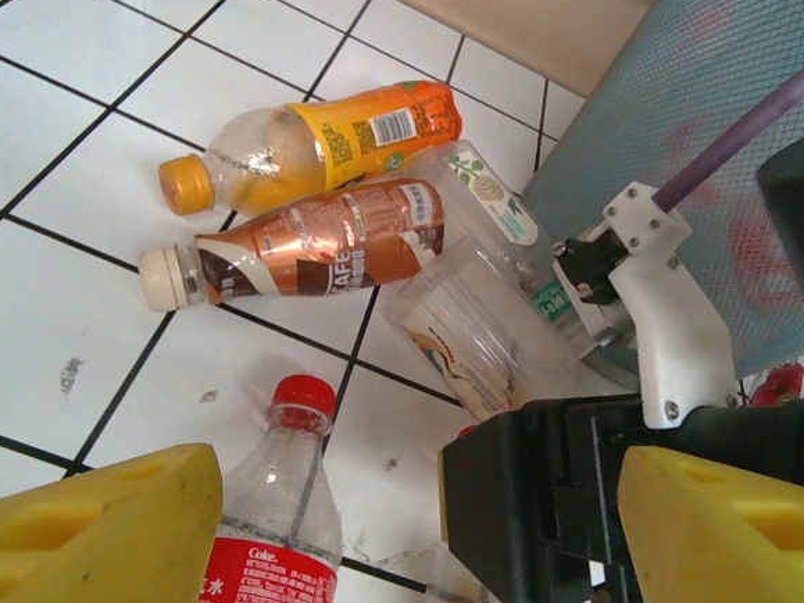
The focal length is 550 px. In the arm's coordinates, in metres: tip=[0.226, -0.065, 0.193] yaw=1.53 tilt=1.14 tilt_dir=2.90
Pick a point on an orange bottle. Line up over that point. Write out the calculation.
Orange bottle: pixel (318, 146)
Where the gripper would land: (271, 574)
Gap right in the image ~ -0.006 m, ignoring height (the point only appears right of the landing spot because of the viewpoint)
Gap up in the image ~ 0.218 m
Image right, in the arm's axes = (cos(yaw), sin(yaw)) = (cos(1.53), sin(1.53)) = (0.041, 0.999)
Image up, in the arm's axes = (-sin(yaw), cos(yaw)) = (-0.999, 0.041)
Move = gap right * image right + gap up * image up = -0.006 * (0.041, 0.999) + 0.218 * (-0.999, 0.041) = (-0.218, 0.003) m
Target = tip + move = (0.226, -0.065) + (-0.218, 0.003) = (0.008, -0.062) m
Distance to move = sqrt((-0.218)**2 + 0.003**2) = 0.218 m
Lined up already (within 0.02 m)? 0.218 >= 0.02, so no
